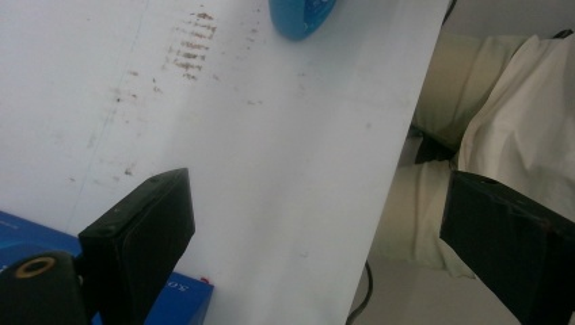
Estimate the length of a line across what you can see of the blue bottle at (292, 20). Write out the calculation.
Actual size ≈ 5.3 cm
Edges: (271, 20), (324, 20)
Size in the image = 324 - 271 = 53 px
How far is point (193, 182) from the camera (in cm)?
30.6
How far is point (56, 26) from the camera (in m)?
0.318
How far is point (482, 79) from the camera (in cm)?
41.8
